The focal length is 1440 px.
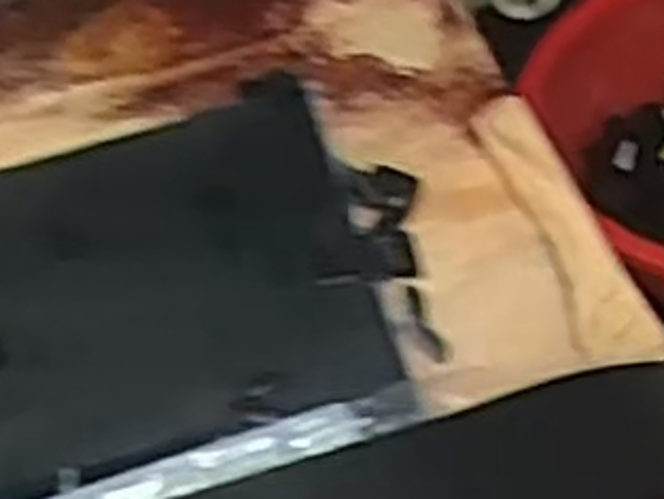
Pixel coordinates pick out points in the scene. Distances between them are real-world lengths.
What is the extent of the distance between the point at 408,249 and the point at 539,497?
0.19 meters

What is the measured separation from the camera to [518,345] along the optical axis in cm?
63.3

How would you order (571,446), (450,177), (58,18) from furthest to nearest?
(58,18) → (450,177) → (571,446)

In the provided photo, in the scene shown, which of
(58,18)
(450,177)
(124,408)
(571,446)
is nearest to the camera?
(571,446)

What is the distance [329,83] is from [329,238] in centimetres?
11.8

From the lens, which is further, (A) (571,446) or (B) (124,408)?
(B) (124,408)

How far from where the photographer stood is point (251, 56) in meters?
0.80

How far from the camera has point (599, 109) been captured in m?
1.32

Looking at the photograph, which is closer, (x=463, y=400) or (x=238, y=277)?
(x=463, y=400)

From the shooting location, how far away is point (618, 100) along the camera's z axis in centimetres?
131.5

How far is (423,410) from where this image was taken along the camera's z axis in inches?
21.90

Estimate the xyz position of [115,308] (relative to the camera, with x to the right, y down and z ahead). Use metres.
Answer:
(-0.099, 0.027, 0.676)

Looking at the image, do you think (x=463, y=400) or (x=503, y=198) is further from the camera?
(x=503, y=198)

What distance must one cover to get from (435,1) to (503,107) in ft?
0.38

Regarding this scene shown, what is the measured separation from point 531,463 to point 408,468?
0.05 meters

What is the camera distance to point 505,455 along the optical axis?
0.54m

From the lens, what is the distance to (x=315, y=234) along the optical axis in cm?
68.9

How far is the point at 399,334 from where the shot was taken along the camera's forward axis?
64.4 cm

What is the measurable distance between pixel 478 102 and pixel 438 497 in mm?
277

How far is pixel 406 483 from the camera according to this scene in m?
0.53

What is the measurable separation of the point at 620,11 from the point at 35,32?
0.60m

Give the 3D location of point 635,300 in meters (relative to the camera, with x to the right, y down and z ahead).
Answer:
(0.133, 0.022, 0.621)

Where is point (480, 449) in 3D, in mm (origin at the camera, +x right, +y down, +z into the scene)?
(56, 76, 545)
